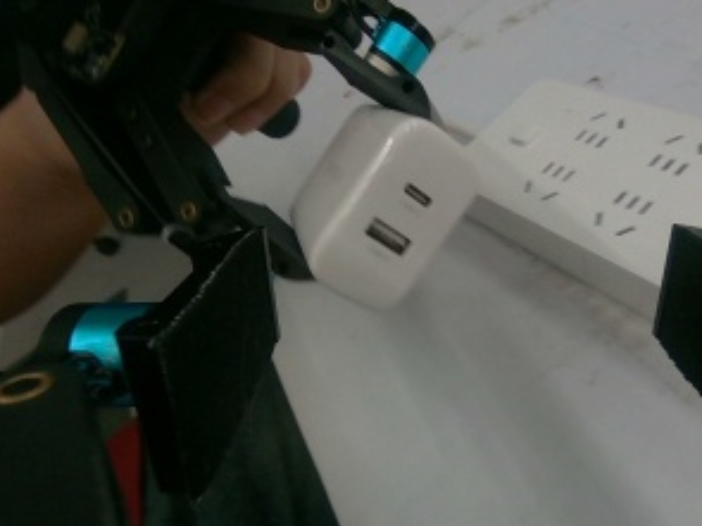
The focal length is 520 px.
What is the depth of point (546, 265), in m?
0.26
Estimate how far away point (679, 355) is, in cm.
10.6
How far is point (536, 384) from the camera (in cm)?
22.2
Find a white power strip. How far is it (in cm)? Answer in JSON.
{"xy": [605, 167], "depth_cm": 23.9}
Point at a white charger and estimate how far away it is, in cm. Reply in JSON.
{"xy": [389, 191], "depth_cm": 12.5}
